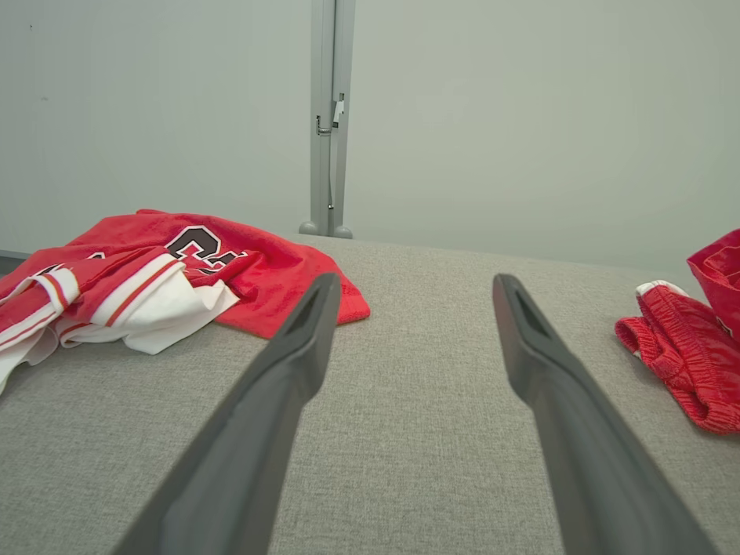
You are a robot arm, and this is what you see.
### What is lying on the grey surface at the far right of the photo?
Red clothing with an elastic-looking gathered edge

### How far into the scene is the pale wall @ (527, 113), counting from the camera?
24.2 in

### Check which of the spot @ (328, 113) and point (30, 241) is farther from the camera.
point (30, 241)

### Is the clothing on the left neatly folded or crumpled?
Crumpled

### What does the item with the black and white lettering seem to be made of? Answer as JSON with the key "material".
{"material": "fabric"}

